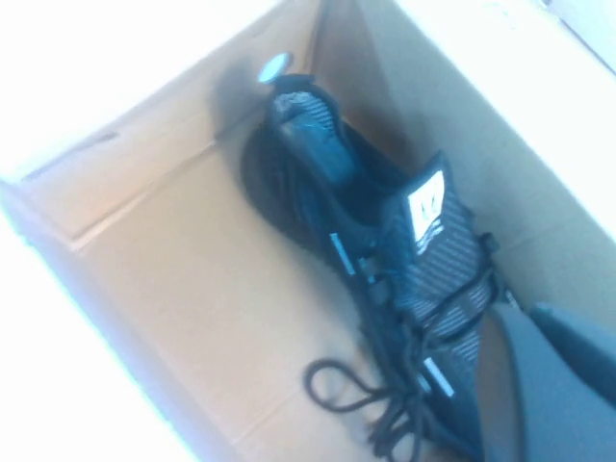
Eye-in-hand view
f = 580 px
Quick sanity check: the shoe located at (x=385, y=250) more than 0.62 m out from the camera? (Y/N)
N
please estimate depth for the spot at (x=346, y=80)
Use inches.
14.7 in
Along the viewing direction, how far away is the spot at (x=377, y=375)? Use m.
0.365 m
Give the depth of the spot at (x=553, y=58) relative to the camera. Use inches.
15.0 in
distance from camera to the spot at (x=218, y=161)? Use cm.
39.7 cm
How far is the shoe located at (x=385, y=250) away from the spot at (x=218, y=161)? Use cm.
14.9 cm
